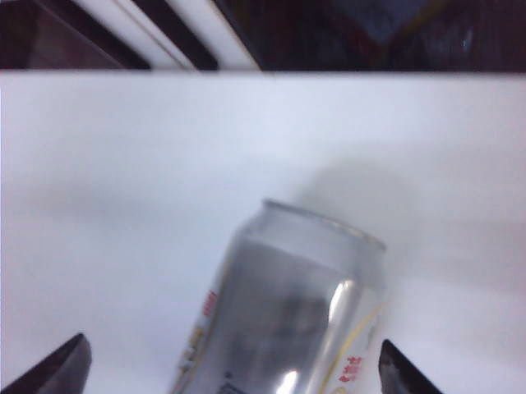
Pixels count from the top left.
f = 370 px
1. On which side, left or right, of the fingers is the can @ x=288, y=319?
right
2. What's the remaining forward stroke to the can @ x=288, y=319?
20 millimeters
